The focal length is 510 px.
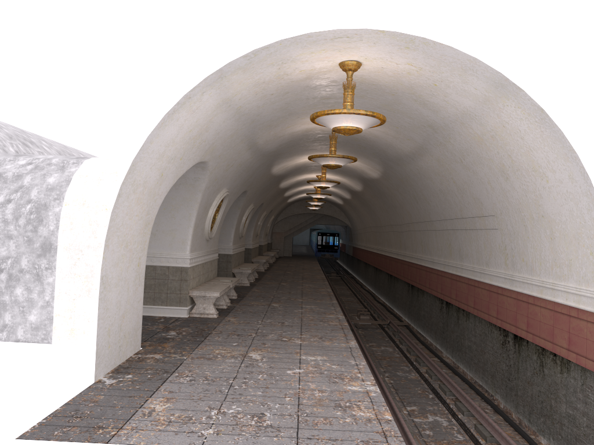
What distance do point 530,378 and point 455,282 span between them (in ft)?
12.4

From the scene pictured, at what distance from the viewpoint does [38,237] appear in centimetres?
733

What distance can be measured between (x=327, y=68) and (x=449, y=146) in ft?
9.58

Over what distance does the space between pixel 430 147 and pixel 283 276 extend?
446 inches

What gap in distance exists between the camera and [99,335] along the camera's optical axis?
5.70 metres

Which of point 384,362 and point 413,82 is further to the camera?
point 384,362

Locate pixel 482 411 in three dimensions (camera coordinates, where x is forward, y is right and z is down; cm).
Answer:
(766, 277, 281)

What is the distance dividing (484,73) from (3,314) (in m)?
7.14

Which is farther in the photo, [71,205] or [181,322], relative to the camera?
[181,322]

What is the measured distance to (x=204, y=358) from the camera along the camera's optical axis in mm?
6872

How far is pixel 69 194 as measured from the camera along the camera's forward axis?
749 centimetres

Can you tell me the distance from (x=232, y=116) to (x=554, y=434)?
20.6ft

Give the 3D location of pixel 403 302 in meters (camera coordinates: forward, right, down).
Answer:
(17.50, 3.62, 2.73)

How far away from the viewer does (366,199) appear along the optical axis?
69.5 ft

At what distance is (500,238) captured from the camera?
8.64 metres

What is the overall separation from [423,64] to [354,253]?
28.2m

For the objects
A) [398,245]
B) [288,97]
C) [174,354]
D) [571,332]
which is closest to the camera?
[571,332]

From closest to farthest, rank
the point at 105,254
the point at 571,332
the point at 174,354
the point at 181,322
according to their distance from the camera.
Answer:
the point at 105,254 < the point at 571,332 < the point at 174,354 < the point at 181,322

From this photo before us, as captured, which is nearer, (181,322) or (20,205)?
(20,205)

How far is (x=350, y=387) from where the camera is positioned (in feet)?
19.2

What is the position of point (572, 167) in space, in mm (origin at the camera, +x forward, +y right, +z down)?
(5802, 3111, -625)

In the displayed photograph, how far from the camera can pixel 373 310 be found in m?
19.0

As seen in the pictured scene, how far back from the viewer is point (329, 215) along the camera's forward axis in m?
35.1
